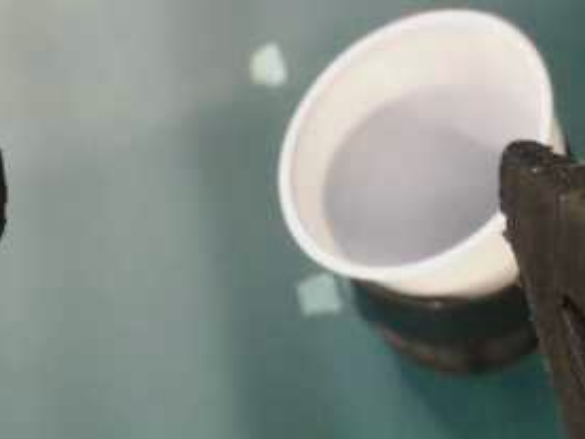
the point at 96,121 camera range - 0.487m
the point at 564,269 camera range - 0.103m
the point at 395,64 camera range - 0.382m
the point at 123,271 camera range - 0.458m
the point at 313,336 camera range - 0.433m
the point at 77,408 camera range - 0.439m
